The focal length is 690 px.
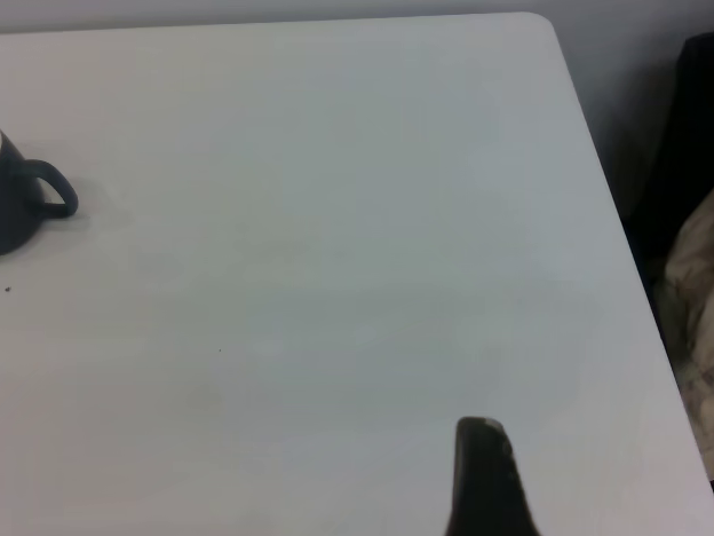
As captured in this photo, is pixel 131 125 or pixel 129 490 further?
pixel 131 125

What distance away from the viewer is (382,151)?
0.650m

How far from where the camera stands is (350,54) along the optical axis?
0.727 m

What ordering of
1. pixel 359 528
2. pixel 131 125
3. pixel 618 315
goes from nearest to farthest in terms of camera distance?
pixel 359 528
pixel 618 315
pixel 131 125

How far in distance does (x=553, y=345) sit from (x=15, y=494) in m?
0.399

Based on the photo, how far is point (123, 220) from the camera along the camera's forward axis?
1.987 ft

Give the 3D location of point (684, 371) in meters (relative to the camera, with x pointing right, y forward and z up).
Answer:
(0.376, 0.808, -0.119)

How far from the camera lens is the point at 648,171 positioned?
1069 mm

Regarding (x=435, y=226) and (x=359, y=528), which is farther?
(x=435, y=226)

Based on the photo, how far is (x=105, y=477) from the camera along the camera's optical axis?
0.480m

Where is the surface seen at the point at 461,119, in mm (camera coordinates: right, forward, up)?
(100, 673, 142)

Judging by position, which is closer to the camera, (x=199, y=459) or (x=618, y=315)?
(x=199, y=459)

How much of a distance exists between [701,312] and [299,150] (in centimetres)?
49.6

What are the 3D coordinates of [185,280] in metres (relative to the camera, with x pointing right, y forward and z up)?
(-0.141, 0.571, -0.010)

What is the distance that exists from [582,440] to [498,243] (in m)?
0.176

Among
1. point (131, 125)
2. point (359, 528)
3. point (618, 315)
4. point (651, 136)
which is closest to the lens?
point (359, 528)

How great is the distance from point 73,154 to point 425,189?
326 millimetres

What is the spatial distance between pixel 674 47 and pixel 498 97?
1.081ft

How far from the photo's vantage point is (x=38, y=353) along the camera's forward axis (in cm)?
53.4

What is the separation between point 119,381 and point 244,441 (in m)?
0.107

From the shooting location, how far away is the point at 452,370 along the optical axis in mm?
525

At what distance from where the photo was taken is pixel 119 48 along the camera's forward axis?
28.78 inches

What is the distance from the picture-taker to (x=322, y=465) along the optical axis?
0.485 metres
